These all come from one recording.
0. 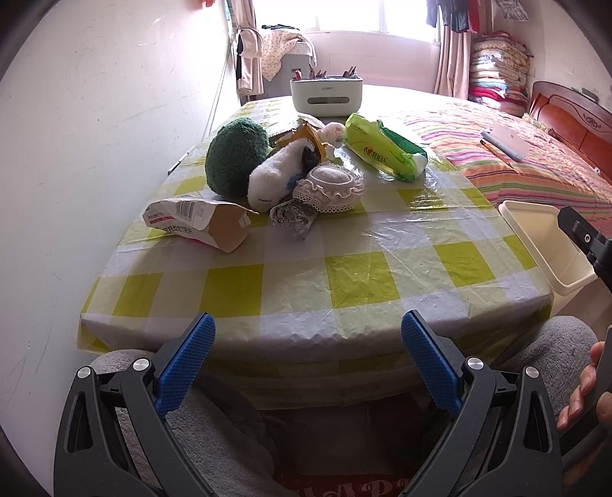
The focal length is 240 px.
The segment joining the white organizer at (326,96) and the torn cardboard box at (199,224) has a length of 546mm.
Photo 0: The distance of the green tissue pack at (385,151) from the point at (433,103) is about 935mm.
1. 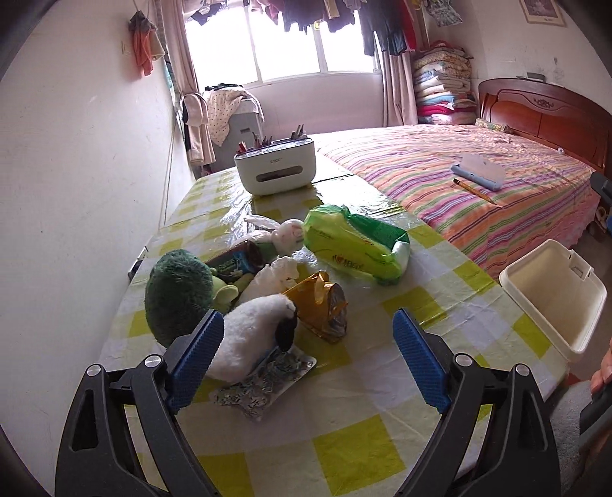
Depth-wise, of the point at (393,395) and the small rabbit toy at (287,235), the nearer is the point at (393,395).
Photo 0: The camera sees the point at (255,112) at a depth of 736mm.
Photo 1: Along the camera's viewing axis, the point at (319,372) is 192mm out.
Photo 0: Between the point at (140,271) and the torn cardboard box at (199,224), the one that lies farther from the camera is the point at (140,271).
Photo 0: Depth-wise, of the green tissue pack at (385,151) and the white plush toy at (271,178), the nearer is the white plush toy.
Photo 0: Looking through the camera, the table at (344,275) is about 202mm away.
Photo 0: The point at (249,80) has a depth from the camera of 1398mm.
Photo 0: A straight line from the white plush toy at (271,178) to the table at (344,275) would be 120mm long.
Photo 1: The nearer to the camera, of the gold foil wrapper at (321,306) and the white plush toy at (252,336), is the white plush toy.
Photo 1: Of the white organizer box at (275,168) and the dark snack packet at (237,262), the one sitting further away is the white organizer box.
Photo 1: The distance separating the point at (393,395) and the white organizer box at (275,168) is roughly 508mm.
